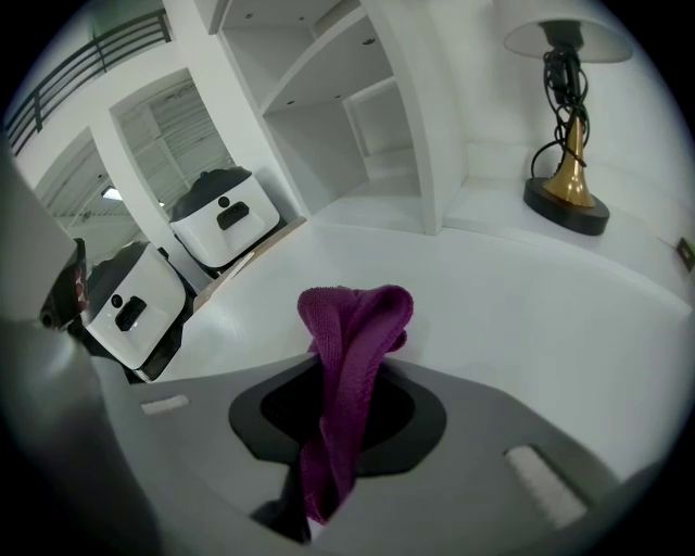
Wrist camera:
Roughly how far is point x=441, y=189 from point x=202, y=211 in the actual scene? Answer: Around 87.4cm.
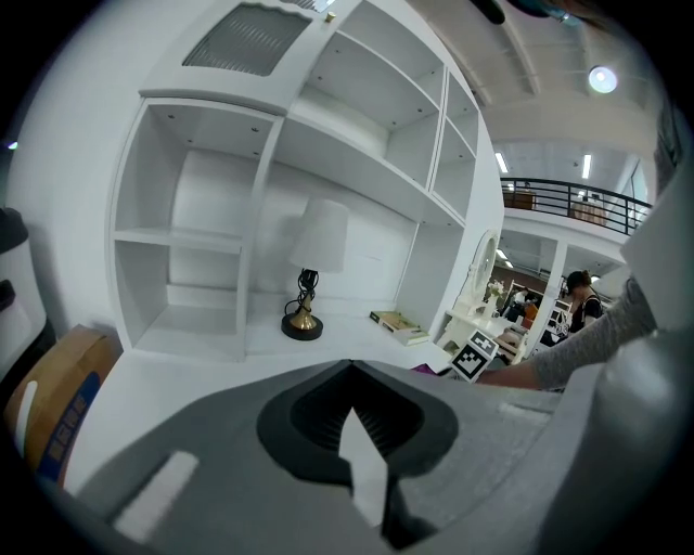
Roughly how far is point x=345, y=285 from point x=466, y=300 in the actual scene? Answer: Around 126.1cm.
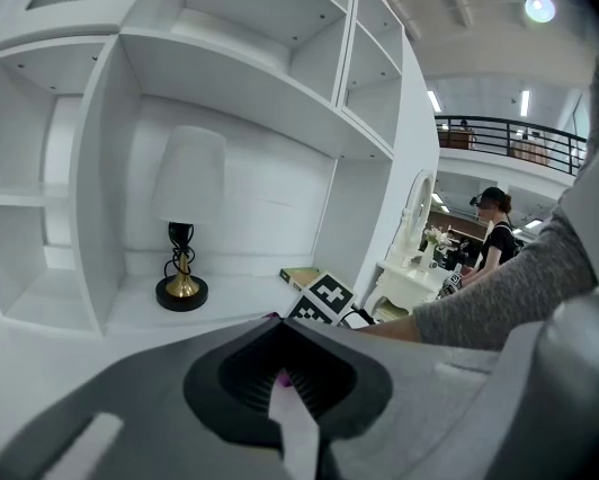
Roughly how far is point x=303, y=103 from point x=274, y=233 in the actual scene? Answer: Around 42.3cm.
